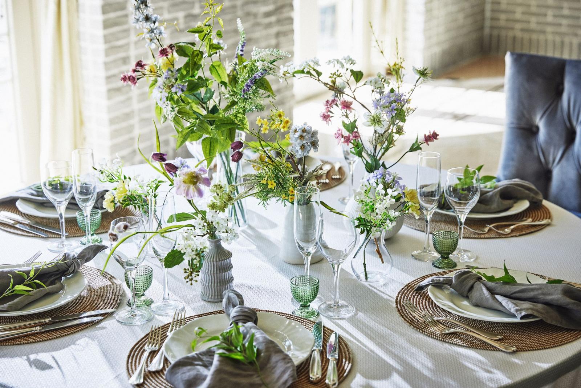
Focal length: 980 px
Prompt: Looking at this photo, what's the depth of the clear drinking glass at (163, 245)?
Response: Approximately 1.72 m.

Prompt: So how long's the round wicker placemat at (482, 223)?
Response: Approximately 0.32 m.

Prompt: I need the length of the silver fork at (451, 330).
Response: Approximately 0.21 m.

